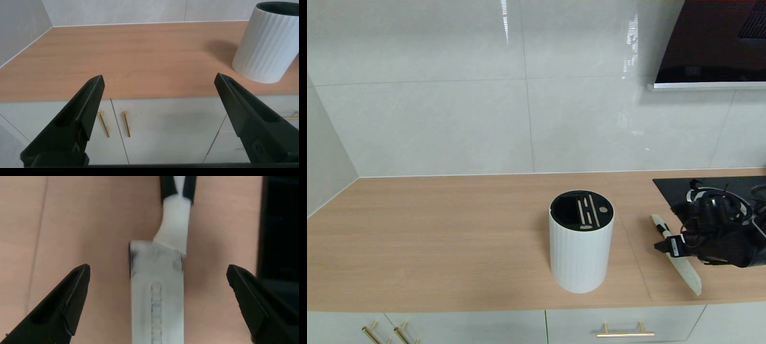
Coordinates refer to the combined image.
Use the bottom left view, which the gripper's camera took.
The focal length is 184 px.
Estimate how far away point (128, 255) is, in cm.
17.2
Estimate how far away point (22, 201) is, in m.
0.177
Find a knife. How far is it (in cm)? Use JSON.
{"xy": [157, 325], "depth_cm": 15.2}
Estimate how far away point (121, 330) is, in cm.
16.3
